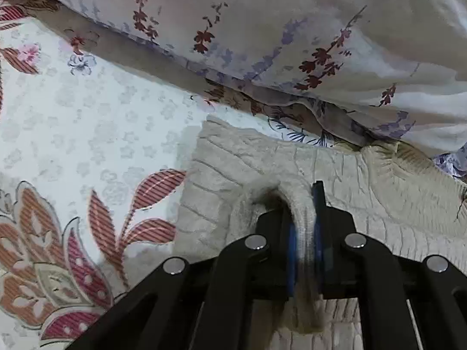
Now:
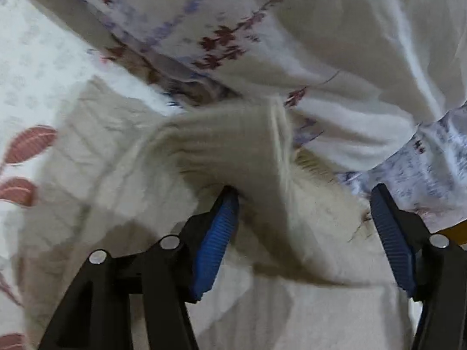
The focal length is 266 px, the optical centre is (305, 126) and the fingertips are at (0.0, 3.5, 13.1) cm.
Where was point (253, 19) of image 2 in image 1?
[342, 36]
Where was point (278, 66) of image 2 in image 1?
[370, 72]
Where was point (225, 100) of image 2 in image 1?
[323, 113]
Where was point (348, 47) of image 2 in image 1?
[422, 41]
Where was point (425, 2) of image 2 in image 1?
out of view
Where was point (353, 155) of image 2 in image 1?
[444, 137]
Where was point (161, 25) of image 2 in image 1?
[261, 60]
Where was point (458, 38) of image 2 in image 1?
out of view
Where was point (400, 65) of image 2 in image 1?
[466, 44]
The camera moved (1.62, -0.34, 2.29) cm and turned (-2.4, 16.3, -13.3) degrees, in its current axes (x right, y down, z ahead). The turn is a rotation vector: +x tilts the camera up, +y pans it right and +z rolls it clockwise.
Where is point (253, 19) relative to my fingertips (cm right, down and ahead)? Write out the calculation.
Same point in image 1: (342, 36)
Lens distortion: too large to triangulate
Depth by eye ≈ 11.1 cm
Right of the camera ≈ -2.3 cm
Down from the camera ≈ -4.8 cm
From the fingertips = (right, down, depth) - fingertips = (-2.3, -4.8, 11.1) - (0.0, 3.5, 13.1) = (-2.3, -8.3, -2.0) cm
Between the fingers? no
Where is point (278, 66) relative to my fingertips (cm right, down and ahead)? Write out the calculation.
Same point in image 1: (370, 72)
Lens distortion: too large to triangulate
Depth by eye ≈ 13.8 cm
Right of the camera = (x - centre x) * depth / focal length = (278 - 305) * 13.8 / 266 = -1.4 cm
Down from the camera = (y - centre y) * depth / focal length = (66 - 126) * 13.8 / 266 = -3.1 cm
From the fingertips = (right, down, depth) - fingertips = (-1.4, -3.1, 13.8) - (0.0, 3.5, 13.1) = (-1.4, -6.6, 0.7) cm
Between the fingers? no
